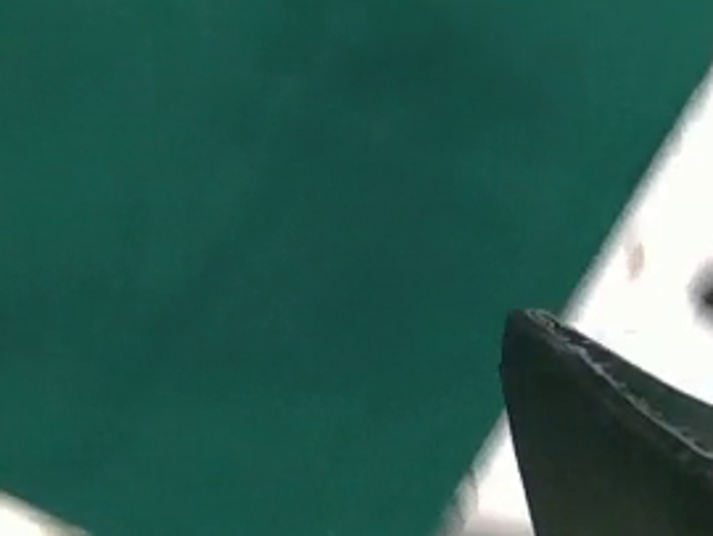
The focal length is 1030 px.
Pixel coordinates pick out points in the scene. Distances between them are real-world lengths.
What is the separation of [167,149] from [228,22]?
0.051m

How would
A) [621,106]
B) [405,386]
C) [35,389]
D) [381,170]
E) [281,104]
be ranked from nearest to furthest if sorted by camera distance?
[35,389], [281,104], [381,170], [405,386], [621,106]

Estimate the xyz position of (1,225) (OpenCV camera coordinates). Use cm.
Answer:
(-11.9, -1.4, 33.5)

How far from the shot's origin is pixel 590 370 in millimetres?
125

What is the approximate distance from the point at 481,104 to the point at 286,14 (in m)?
0.097

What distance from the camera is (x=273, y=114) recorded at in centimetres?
37.9

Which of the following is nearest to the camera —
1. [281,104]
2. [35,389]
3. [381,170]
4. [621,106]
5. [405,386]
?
[35,389]

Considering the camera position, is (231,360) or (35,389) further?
(231,360)

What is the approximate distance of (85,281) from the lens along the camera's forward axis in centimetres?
35.4

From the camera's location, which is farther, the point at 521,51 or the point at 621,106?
the point at 621,106

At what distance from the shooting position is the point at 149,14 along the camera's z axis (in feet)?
1.135

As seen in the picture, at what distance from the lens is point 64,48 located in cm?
33.3

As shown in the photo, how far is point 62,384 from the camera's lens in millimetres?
358

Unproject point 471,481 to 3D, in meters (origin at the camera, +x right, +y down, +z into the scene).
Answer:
(0.049, 0.092, 0.464)

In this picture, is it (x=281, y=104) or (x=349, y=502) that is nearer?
(x=281, y=104)

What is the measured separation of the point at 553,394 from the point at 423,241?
0.974ft

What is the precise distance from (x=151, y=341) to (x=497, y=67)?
18.1 cm

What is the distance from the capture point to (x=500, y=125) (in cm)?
43.4

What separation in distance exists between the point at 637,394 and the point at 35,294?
0.267 m

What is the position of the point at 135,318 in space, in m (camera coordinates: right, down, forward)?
(-0.079, 0.018, 0.367)

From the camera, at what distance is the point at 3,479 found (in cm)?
35.5

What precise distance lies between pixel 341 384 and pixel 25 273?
5.43 inches

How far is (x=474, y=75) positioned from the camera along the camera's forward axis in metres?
0.422
